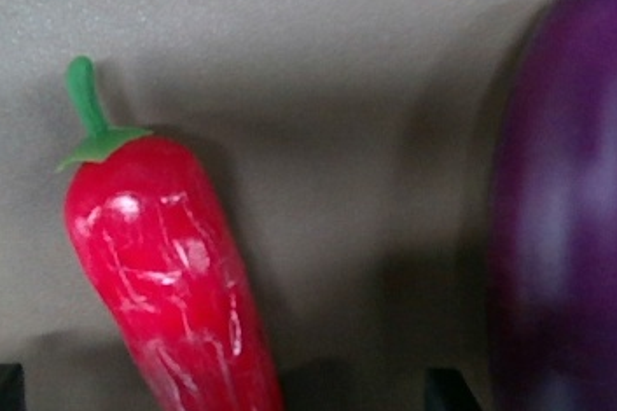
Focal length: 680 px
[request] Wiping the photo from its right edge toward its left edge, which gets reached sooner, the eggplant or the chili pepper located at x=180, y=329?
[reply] The eggplant
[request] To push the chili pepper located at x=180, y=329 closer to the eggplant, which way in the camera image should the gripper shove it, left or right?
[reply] Right
